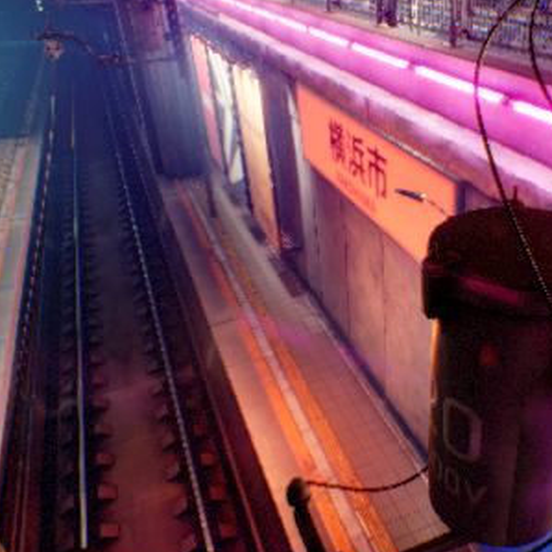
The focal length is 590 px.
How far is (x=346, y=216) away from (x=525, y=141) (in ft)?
19.4

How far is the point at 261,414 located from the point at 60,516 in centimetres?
430

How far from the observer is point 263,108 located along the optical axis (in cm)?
1417

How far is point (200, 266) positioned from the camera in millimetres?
18811

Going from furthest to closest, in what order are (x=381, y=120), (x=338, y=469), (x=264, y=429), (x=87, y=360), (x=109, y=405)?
(x=87, y=360) > (x=109, y=405) > (x=264, y=429) > (x=338, y=469) > (x=381, y=120)

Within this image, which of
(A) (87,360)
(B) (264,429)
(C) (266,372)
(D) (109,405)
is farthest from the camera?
(A) (87,360)

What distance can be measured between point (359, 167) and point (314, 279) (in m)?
5.85

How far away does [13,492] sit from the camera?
12.5m

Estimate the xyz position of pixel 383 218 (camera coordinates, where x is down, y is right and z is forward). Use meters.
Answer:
(-0.93, 1.82, 9.67)

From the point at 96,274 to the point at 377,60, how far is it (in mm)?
14753

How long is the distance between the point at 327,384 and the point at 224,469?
288cm

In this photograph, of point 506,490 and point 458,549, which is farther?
point 458,549

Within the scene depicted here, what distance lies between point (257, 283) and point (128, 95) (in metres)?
25.7

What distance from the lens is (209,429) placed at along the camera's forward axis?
46.3 ft

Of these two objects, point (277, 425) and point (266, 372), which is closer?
point (277, 425)

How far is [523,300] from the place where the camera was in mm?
2161

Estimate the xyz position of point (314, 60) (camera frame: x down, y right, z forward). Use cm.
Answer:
(-434, 89, 1230)

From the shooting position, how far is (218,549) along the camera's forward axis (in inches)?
440

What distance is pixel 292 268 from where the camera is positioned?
17.7 m

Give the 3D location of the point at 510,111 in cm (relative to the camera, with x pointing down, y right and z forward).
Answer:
(-187, 268, 642)

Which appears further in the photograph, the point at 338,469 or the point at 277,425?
the point at 277,425

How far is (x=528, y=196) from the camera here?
5.56m

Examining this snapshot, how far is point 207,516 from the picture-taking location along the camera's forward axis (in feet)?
38.4
